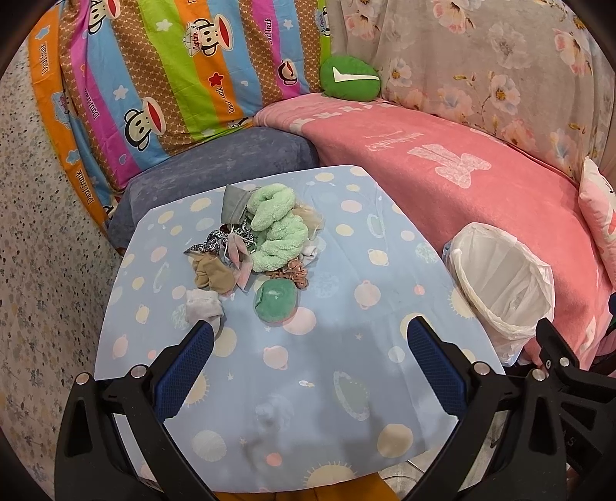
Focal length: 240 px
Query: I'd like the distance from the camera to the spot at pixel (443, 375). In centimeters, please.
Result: 7.2 cm
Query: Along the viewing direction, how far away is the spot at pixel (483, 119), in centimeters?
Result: 74.7 cm
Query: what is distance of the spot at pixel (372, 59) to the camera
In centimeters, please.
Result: 102.1 cm
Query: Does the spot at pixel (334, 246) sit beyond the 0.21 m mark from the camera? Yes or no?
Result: yes
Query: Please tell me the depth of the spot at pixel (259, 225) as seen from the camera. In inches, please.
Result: 13.8 in
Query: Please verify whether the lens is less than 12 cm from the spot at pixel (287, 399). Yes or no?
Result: no
